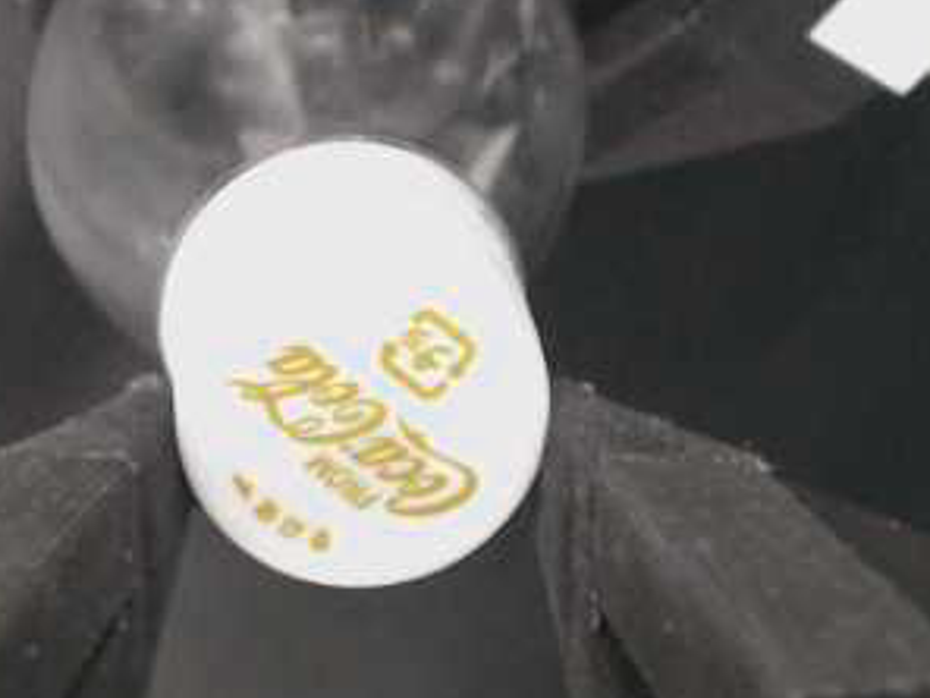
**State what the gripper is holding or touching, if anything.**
The gripper is holding a white bottle cap with gold printing on it.

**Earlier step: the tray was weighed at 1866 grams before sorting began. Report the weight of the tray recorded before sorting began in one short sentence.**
The tray weighed 1866 grams.

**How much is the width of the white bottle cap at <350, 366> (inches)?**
approximately 1 inch

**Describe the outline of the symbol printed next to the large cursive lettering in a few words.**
A rounded square

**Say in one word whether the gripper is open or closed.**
Closed

